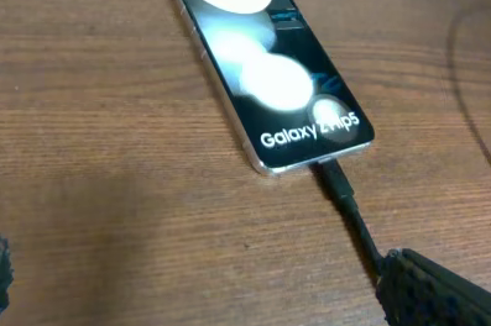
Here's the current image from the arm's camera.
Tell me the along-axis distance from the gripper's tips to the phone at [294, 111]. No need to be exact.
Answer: 107 mm.
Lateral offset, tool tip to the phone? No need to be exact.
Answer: 45 mm right.
